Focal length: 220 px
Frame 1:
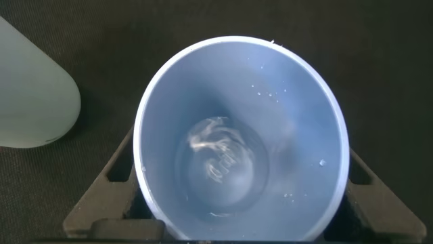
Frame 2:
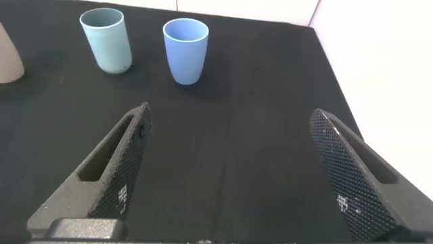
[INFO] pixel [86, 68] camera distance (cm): 44.5
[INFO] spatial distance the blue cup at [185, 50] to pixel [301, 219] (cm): 30.7
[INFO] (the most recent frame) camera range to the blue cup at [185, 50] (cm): 36.3
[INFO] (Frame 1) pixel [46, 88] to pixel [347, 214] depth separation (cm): 5.8
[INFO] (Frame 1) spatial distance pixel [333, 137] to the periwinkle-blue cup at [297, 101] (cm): 2.3
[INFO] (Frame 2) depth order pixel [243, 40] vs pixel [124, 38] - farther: pixel [243, 40]
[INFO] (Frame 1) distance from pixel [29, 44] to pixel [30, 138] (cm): 6.1
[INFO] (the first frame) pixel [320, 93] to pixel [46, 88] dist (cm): 15.2
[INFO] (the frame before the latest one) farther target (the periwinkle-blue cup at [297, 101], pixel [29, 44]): pixel [29, 44]
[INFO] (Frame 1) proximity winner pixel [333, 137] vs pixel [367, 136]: pixel [333, 137]
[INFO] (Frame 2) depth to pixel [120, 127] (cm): 10.2
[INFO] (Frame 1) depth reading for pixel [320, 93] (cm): 8.2
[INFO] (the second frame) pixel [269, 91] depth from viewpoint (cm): 44.8
